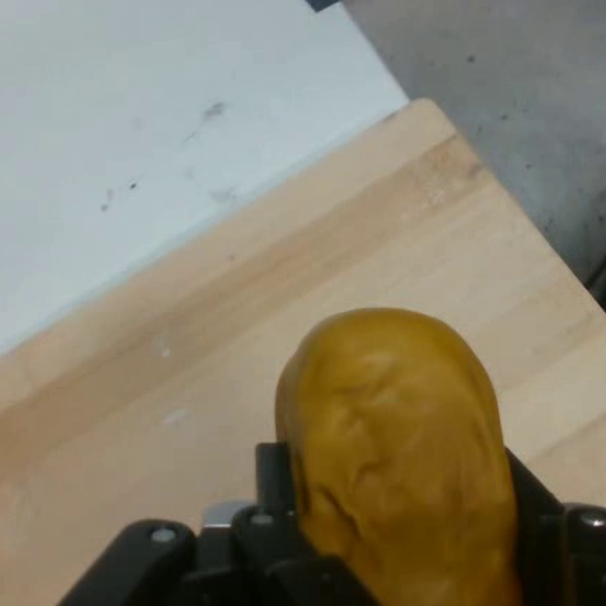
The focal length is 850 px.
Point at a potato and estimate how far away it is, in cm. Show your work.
Position in the image: (399, 455)
Edges: (296, 491), (506, 451)
Span in pixels = sqrt((506 - 296)^2 + (491 - 451)^2) = 214 px
Physical span: about 3.9 cm
Distance from the camera = focal length * physical span / span in pixels = 850 * 3.9 / 214 = 15.5 cm
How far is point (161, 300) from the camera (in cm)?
33.4
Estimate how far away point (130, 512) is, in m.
0.314
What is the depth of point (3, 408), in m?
0.327
